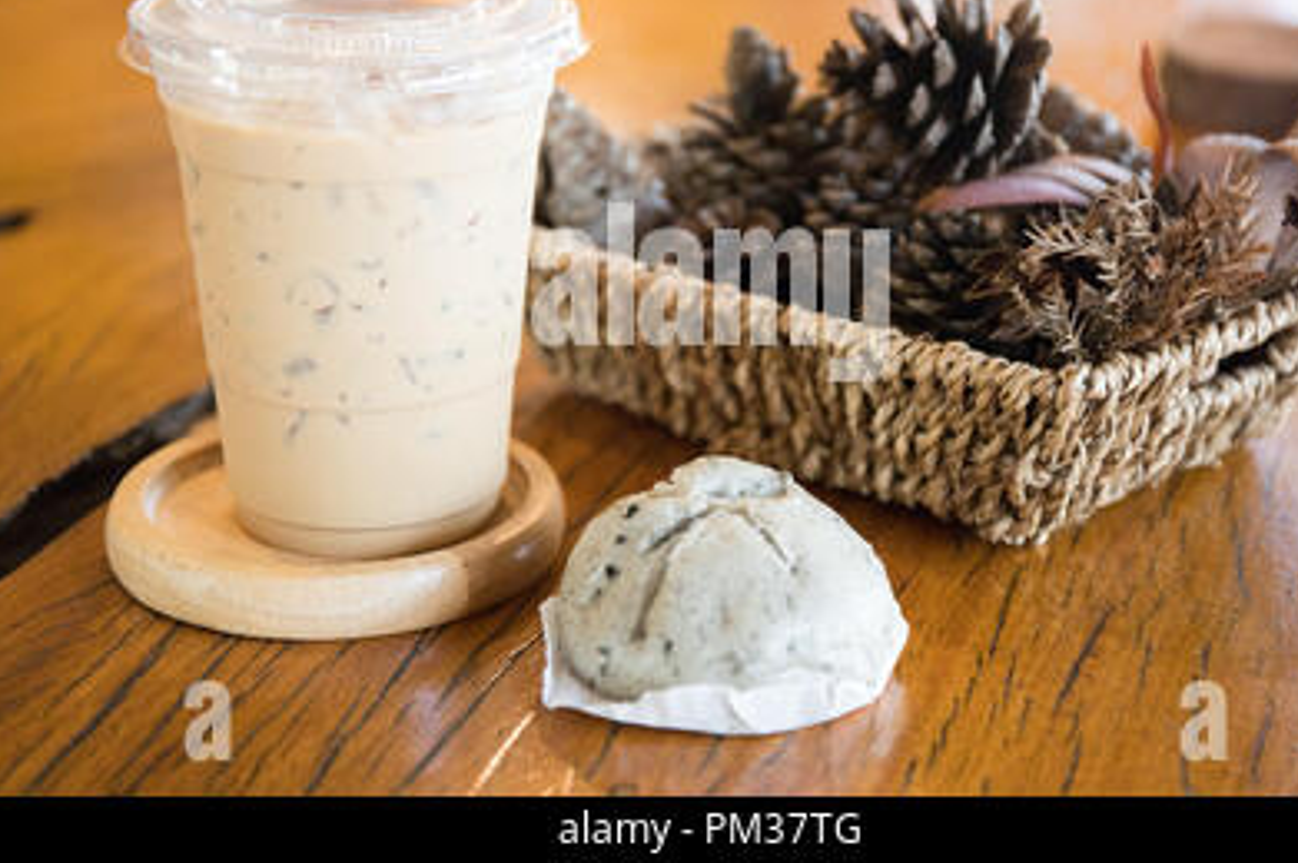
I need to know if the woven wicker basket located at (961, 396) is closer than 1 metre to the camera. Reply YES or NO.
YES

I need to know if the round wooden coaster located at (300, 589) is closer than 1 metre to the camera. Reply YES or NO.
YES

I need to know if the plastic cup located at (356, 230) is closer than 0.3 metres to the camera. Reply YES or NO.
NO

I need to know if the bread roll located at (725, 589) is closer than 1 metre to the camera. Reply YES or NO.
YES

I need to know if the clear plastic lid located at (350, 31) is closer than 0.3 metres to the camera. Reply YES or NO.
NO

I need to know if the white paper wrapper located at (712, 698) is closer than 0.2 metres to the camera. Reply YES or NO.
NO

